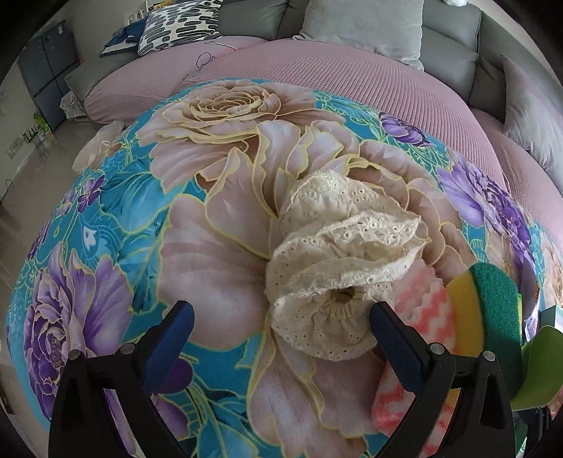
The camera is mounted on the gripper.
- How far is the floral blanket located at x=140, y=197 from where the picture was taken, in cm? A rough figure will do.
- About 15 centimeters
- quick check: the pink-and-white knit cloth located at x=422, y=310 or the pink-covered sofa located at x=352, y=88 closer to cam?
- The pink-and-white knit cloth
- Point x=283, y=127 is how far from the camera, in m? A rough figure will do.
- About 0.19 meters
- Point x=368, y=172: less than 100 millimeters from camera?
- No
